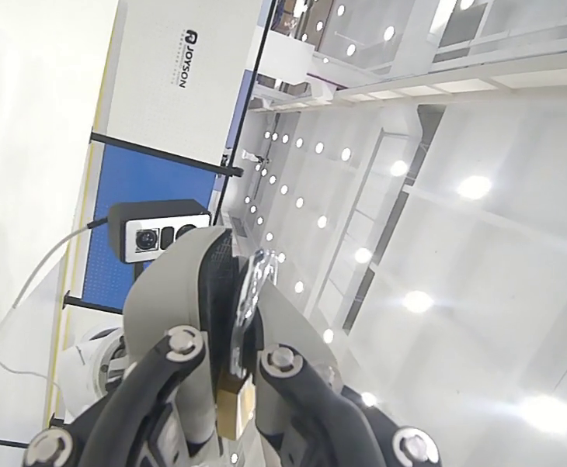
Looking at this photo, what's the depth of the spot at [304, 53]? Depth: 6.346 m.
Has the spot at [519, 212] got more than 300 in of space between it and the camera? No
